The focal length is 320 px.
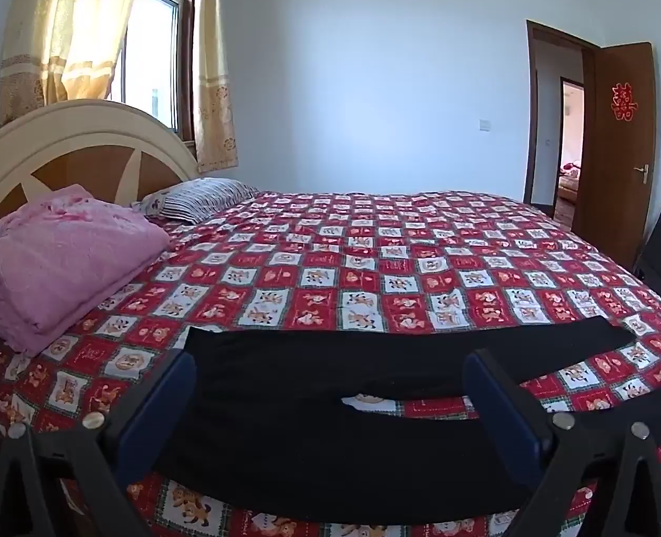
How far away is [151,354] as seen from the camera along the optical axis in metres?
0.47

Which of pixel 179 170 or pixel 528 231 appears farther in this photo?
pixel 179 170

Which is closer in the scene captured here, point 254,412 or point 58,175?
point 254,412

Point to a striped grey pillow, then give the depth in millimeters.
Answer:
[200,198], 1256 millimeters

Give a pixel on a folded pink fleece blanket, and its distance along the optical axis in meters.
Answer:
[53,264], 0.463 meters

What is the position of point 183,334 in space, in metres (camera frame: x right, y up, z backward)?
(-0.261, -0.119, -0.523)

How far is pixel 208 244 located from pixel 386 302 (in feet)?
1.95

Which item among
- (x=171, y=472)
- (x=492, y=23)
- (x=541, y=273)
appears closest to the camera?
(x=171, y=472)

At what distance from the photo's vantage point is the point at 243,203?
143.9 centimetres

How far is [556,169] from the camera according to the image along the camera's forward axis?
3.57 metres

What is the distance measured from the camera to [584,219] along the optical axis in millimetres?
2380

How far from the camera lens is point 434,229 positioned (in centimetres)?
107.1

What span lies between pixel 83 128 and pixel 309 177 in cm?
181.5

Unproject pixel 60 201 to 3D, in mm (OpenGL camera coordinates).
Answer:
(-732, 174, -627)

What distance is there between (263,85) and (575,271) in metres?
2.37

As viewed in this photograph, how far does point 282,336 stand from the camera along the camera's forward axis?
1.702 ft

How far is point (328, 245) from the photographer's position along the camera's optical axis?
902 mm

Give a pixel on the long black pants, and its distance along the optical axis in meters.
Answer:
(337, 427), 0.349 meters

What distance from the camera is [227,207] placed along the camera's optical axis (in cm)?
137.3

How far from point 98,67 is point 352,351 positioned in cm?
135.3
